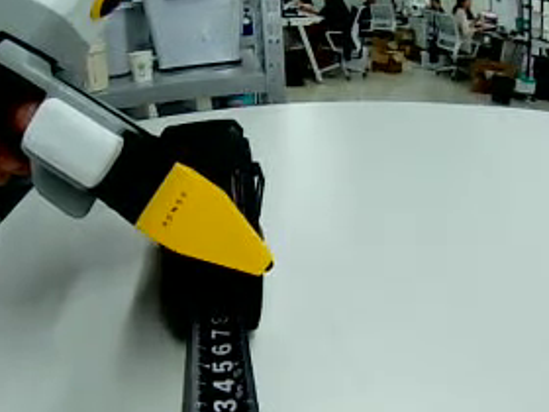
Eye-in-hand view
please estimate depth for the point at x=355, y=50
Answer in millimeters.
4327 millimeters from the camera.
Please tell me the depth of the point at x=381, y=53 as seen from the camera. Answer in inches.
Estimated at 186.5 inches.
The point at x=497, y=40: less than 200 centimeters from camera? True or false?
False
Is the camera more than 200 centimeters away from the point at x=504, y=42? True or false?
True
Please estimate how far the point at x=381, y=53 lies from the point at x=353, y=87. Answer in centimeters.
About 104.5 centimeters, straight-line.
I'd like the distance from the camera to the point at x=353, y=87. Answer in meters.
The point at x=353, y=87 sits about 4.091 meters away.
